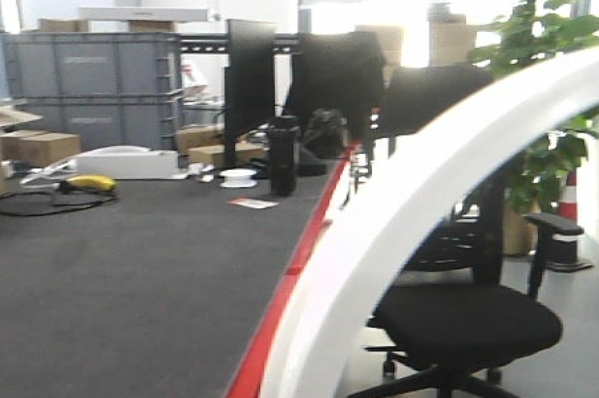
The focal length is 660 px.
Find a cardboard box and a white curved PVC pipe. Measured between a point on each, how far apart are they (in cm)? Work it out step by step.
Cardboard box: pixel (41, 149), depth ~ 233.1 cm
White curved PVC pipe: pixel (450, 155), depth ~ 9.4 cm
Gap across the image ~ 96.4 cm
Depth gap = 233.1 - 9.4 = 223.7 cm
Total distance = sqrt(gap across the image**2 + depth gap**2) = sqrt(96.4**2 + 223.7**2) = 243.6 cm
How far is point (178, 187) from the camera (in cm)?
205.7
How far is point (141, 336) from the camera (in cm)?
91.3
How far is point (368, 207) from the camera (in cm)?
10.5
